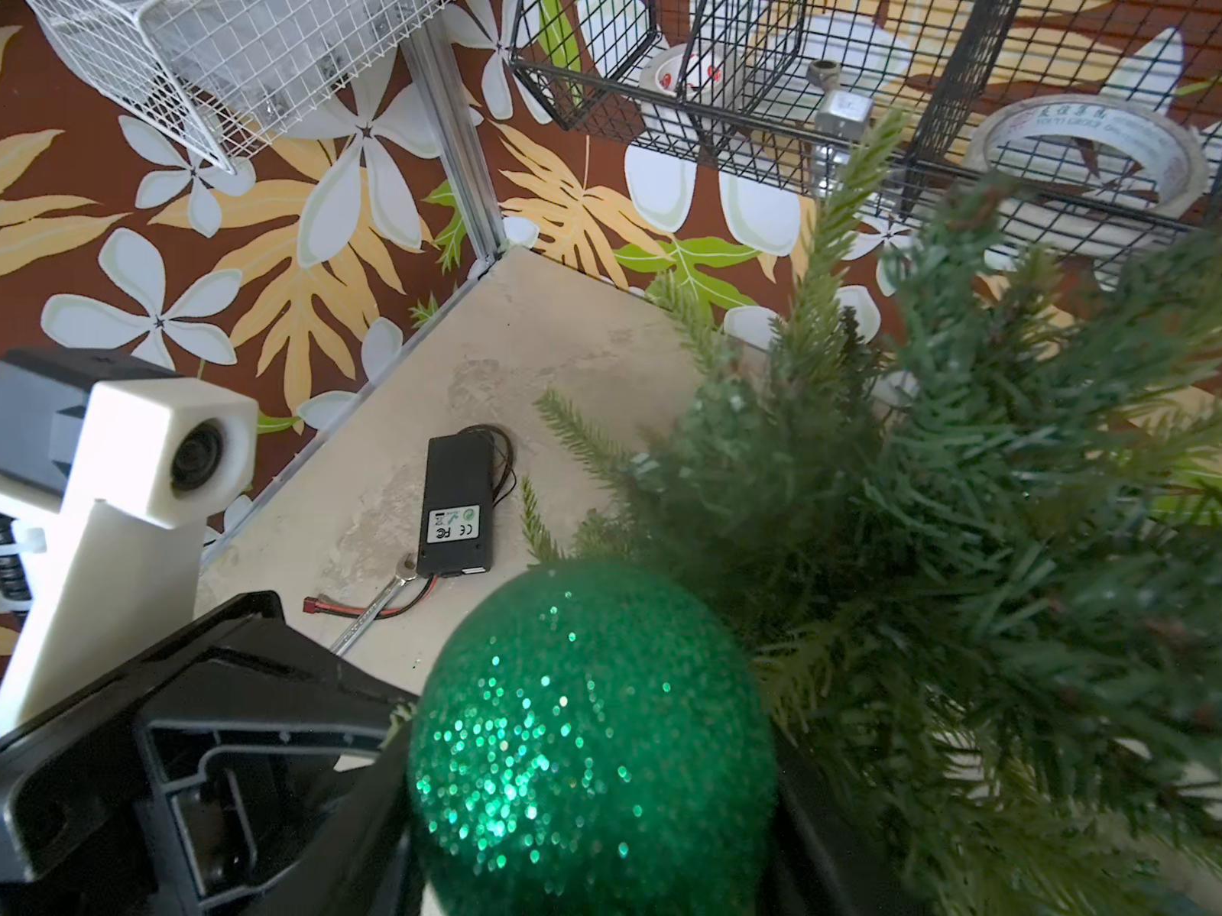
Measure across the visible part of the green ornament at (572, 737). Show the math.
Real span ~ 5.0 cm
Endpoints: (412, 737), (771, 737)
Span in pixels = 771 - 412 = 359 px
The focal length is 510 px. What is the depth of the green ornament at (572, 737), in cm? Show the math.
Depth = focal length * real span / span in pixels = 510 * 5.0 / 359 = 7.1 cm
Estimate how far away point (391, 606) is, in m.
0.493
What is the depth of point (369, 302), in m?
0.638
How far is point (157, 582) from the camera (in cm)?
14.6
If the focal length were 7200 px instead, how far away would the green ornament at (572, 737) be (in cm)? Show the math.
Depth = focal length * real span / span in pixels = 7200 * 5.0 / 359 = 100.3 cm
